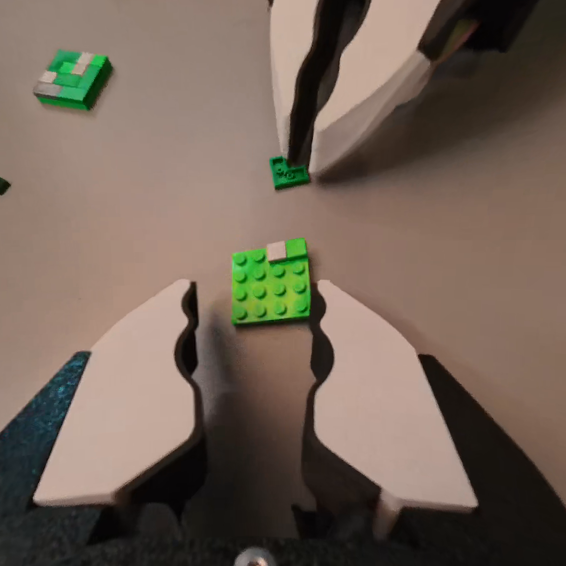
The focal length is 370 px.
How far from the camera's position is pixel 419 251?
161 millimetres

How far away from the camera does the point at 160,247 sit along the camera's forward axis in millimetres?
168

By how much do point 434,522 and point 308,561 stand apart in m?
0.02

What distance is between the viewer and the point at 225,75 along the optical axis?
0.20 m

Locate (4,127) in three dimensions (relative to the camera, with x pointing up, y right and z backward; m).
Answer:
(0.086, -0.156, -0.202)

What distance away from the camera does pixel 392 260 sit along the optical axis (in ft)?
0.52

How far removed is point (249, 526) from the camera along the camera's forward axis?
0.405 feet

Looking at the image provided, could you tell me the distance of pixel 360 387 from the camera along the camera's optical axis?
8.4cm

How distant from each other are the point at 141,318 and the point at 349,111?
106 mm

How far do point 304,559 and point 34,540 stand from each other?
0.04 metres

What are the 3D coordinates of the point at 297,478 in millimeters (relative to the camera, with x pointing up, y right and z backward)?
(-70, 5, -129)

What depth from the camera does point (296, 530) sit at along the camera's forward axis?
0.404 ft

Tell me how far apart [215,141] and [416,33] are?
97 millimetres

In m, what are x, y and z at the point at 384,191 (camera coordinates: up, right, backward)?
(0.039, 0.043, -0.173)

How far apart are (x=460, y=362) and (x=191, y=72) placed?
0.20m

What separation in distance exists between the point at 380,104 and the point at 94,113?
0.15 metres

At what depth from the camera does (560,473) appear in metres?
0.13

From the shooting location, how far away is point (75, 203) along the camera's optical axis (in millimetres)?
180
